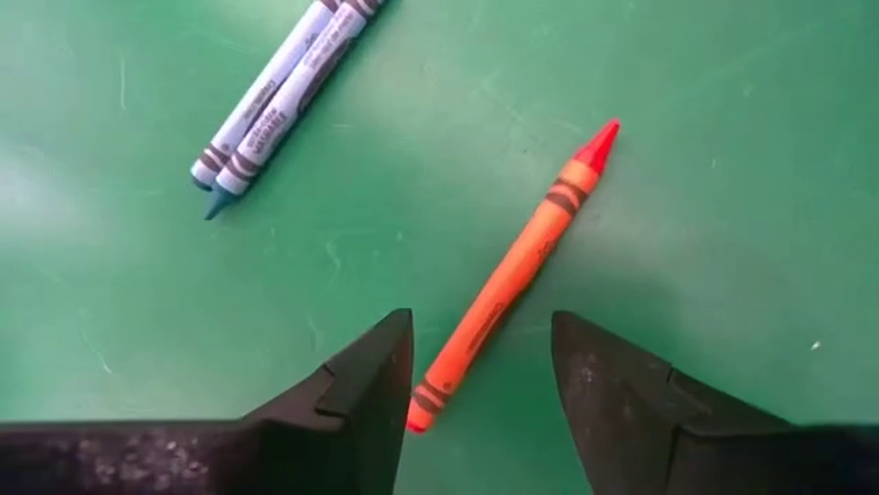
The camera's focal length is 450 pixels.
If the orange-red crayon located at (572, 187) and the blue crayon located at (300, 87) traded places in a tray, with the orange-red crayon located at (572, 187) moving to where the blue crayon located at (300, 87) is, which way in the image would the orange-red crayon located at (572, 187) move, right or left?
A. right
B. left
B
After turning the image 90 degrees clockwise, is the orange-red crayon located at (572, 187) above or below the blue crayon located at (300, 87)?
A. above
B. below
B
